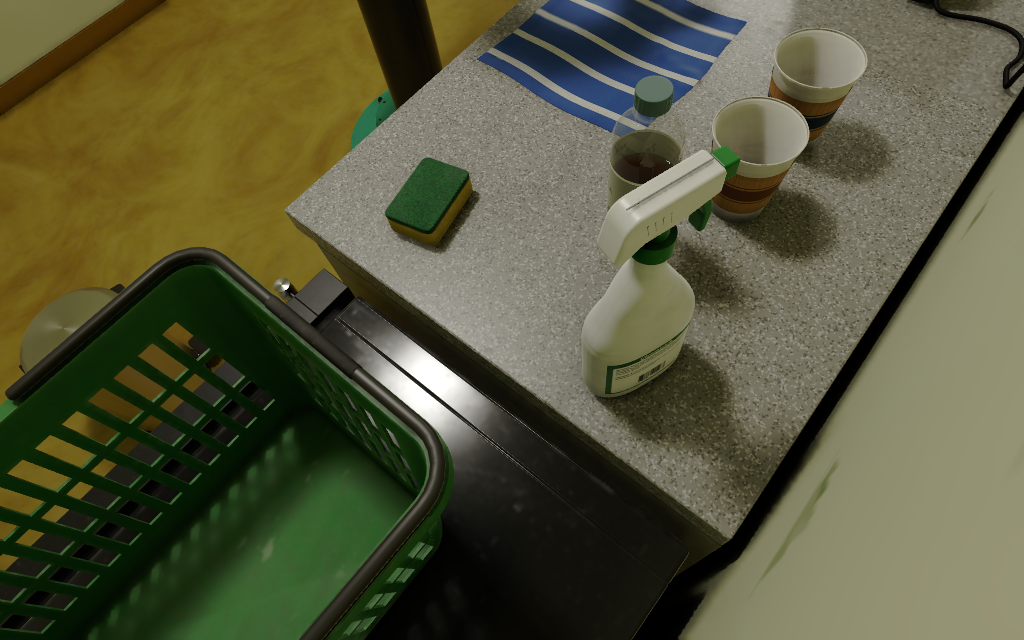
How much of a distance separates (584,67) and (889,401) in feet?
1.957

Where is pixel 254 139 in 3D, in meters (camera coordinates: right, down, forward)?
(-0.889, -0.623, 2.111)

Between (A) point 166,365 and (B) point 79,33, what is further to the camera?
(B) point 79,33

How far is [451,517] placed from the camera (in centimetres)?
59.5

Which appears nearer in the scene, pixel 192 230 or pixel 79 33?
pixel 192 230

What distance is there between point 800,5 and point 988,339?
724 millimetres

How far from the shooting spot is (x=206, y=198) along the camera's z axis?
200.8 cm

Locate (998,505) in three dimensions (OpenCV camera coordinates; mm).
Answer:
(135, 52, 170)

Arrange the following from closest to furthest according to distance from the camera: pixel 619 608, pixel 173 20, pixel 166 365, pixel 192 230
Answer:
pixel 619 608
pixel 166 365
pixel 192 230
pixel 173 20

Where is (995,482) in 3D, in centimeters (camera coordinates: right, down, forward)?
(14.3, 4.8, 18.0)

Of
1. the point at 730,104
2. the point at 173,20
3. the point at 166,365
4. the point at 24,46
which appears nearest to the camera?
the point at 730,104

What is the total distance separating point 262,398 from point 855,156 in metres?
0.726

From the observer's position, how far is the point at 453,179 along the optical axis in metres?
0.710

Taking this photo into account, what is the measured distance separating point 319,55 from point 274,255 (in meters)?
0.887

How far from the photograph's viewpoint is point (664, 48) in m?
0.815

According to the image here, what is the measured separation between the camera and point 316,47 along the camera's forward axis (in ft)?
7.548

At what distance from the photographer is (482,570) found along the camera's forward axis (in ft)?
1.870

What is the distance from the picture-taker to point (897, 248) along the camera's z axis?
0.645 m

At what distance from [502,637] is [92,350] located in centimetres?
41.0

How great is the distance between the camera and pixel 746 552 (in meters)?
0.526

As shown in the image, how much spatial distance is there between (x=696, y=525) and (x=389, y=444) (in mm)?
298

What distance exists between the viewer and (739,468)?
1.834ft

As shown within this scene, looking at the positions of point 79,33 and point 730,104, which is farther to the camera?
point 79,33
